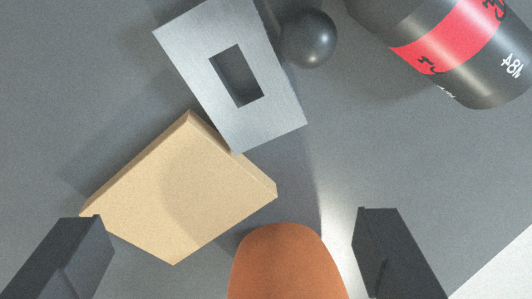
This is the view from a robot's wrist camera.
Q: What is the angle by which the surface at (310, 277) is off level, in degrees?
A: 89°
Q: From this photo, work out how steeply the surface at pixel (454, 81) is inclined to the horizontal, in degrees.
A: 49°
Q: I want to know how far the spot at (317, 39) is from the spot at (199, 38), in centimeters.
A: 7.8 cm
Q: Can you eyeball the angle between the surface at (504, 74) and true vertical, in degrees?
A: 86°
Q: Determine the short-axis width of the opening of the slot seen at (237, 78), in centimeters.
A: 2.3 cm
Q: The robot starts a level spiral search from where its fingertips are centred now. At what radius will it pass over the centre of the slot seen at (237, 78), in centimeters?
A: 0.7 cm
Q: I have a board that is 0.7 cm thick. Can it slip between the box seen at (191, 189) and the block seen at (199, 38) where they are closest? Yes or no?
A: No
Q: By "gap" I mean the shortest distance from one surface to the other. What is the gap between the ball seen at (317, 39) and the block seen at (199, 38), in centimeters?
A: 0.4 cm
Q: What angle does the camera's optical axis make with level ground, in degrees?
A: 55°
